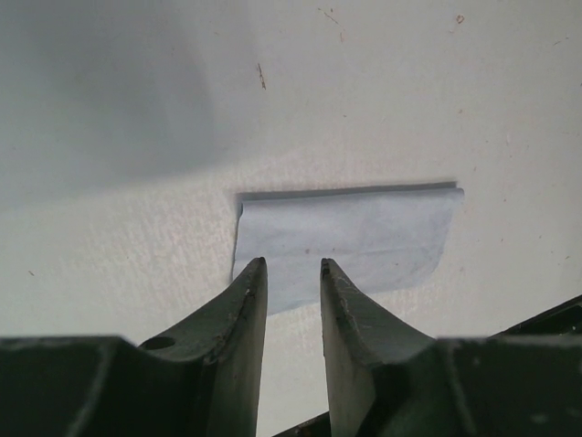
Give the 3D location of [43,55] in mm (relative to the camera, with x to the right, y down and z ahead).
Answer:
(-86, -57, 137)

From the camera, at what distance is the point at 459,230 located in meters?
0.26

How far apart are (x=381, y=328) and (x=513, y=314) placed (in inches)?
11.98

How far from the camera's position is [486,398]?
0.100 feet

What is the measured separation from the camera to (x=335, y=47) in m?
0.17

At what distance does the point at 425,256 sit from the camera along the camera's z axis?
0.25 metres

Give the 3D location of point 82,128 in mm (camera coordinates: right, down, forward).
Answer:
(-79, -34, 150)

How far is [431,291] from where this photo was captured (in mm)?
272

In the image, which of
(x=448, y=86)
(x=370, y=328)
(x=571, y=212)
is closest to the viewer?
(x=370, y=328)

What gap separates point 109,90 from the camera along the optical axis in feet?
0.49

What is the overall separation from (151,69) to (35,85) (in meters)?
0.04

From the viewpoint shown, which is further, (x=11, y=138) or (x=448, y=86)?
(x=448, y=86)

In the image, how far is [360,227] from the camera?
0.725 ft

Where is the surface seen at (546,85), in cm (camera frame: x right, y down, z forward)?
(15.3, -7.9, 23.0)

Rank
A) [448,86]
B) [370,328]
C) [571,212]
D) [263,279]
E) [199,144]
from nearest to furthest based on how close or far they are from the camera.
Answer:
[370,328] < [263,279] < [199,144] < [448,86] < [571,212]

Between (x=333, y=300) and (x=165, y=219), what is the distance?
0.345ft

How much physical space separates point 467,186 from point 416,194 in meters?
0.04

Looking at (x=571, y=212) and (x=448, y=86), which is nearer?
(x=448, y=86)

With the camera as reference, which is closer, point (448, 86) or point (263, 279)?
point (263, 279)

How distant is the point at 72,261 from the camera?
170 millimetres

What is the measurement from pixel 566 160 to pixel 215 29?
25.0cm

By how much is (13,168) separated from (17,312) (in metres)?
0.07

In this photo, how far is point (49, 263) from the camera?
6.57 inches
